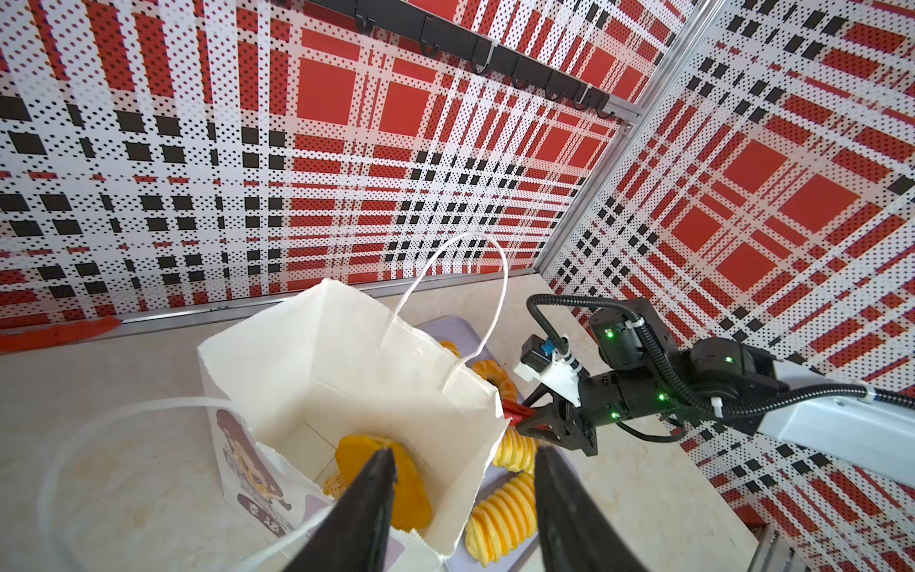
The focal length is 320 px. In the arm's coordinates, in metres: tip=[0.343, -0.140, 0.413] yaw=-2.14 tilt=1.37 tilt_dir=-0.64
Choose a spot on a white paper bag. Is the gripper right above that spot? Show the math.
White paper bag: at (325, 370)
Spot straight below the gripper: below the picture
Offset right in the picture ≈ -0.076 m
Offset up in the picture ≈ 0.201 m
Picture right, in the arm's axes = (cos(yaw), sin(yaw)) = (cos(-2.14), sin(-2.14)) = (-0.539, -0.842)
Picture up, in the arm's axes = (-sin(yaw), cos(yaw)) = (0.842, -0.539)
Move = offset right × picture right + offset up × picture up = -0.076 × (-0.539, -0.842) + 0.201 × (0.842, -0.539) = (0.210, -0.044) m
New position = tip + move = (0.343, -0.140) + (0.210, -0.044) = (0.553, -0.184) m
Distance to move = √(0.210² + (-0.044)²) = 0.215 m
Lined up (within 0.02 m)? 0.215 ≥ 0.02, so no
